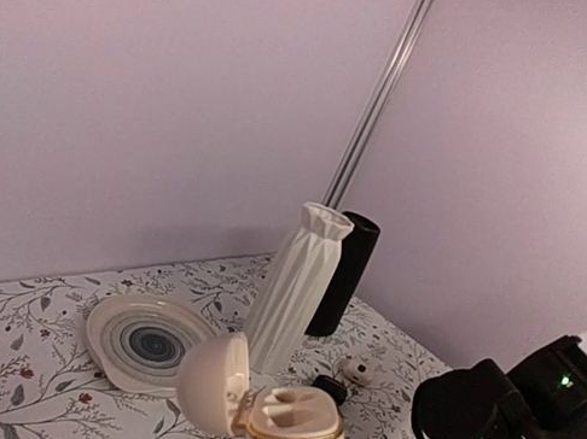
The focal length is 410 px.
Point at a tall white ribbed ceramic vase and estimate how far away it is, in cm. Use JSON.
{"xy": [301, 270], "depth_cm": 50.1}
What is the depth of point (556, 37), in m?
0.653
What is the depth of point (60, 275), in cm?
55.5
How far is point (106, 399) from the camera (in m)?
0.411
